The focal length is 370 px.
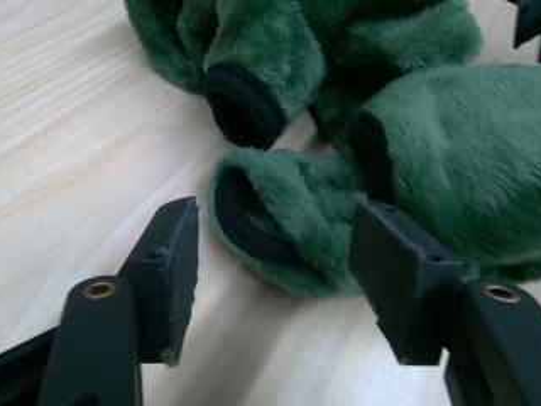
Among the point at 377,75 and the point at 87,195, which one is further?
the point at 377,75

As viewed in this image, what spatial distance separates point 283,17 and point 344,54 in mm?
39

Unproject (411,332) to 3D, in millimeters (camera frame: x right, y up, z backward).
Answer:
(28, -26, -76)

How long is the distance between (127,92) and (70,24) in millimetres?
65

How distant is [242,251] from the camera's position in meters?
0.13

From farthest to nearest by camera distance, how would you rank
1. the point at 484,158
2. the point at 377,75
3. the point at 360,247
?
the point at 377,75 > the point at 484,158 > the point at 360,247

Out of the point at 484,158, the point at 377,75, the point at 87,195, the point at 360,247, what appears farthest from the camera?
the point at 377,75

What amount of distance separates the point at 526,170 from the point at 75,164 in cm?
16.3

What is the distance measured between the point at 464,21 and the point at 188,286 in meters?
0.15

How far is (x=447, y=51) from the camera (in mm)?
153

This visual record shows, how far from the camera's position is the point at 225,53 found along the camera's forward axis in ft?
0.47

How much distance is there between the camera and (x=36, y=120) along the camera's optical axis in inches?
6.15

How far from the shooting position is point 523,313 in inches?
2.56

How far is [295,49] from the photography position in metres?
0.14

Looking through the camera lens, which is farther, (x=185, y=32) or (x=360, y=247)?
(x=185, y=32)

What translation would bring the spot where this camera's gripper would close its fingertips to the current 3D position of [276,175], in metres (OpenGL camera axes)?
(0.000, 0.016, -0.019)

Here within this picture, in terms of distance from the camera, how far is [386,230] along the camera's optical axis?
0.281 feet

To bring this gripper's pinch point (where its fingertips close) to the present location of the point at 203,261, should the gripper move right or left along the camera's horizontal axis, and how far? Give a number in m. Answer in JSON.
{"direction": "left", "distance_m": 0.027}

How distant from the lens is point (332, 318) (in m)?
0.14

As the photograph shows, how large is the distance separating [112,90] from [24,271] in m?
0.10

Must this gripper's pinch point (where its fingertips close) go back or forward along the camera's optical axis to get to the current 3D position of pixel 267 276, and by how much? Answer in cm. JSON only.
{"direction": "forward", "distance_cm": 2.1}

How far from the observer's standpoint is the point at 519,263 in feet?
0.42

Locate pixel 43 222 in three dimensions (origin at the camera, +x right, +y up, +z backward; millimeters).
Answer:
(-86, -7, -131)

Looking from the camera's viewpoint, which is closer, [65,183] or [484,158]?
[484,158]

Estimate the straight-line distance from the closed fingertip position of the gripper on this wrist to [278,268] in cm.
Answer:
2.5

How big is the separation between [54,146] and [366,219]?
13.3cm

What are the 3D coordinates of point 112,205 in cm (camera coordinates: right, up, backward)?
(-6.3, -0.1, -14.2)
